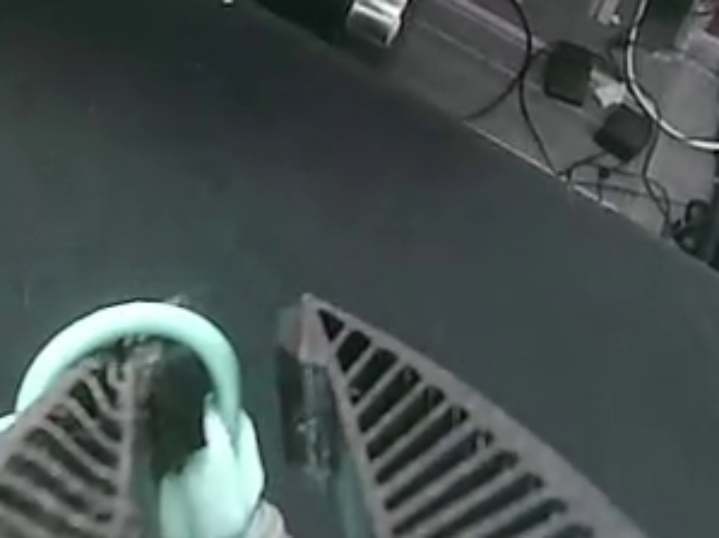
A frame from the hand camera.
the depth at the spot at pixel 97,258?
around 31.2 centimeters
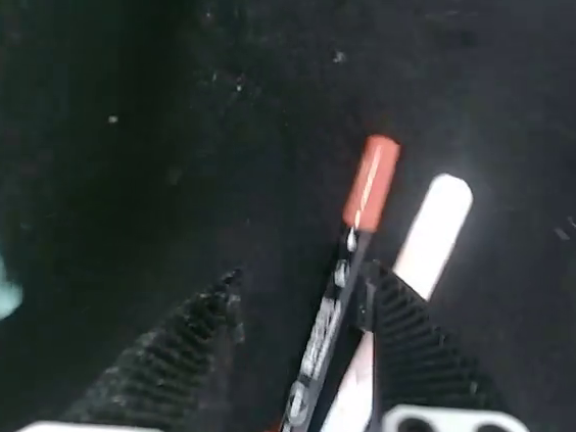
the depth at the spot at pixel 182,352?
around 10.1 centimeters
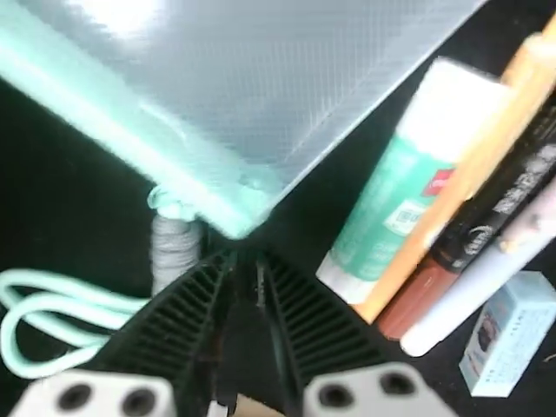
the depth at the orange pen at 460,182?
around 10.7 centimeters
